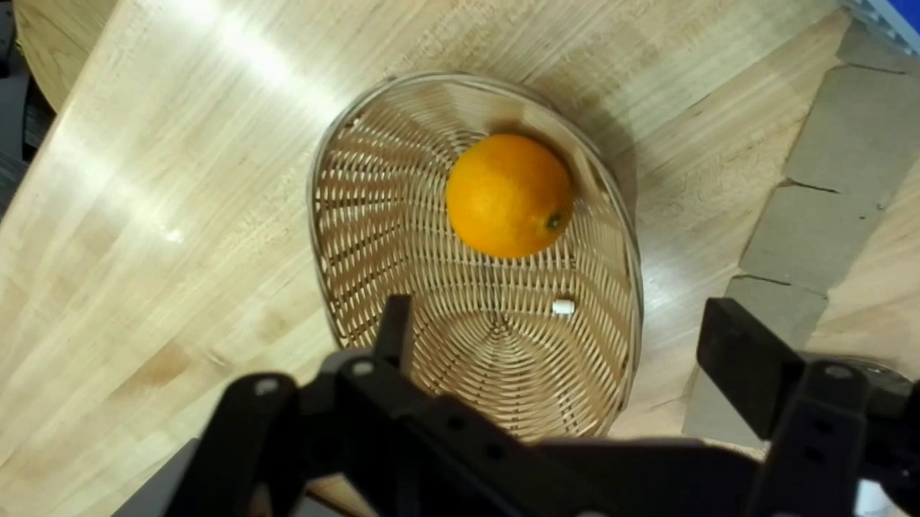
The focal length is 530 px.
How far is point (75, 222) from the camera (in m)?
0.390
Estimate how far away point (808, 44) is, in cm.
21.5
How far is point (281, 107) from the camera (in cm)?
29.7
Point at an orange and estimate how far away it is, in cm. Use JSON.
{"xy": [509, 195], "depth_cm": 21.6}
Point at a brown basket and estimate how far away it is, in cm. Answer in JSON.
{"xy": [496, 381], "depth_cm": 32.0}
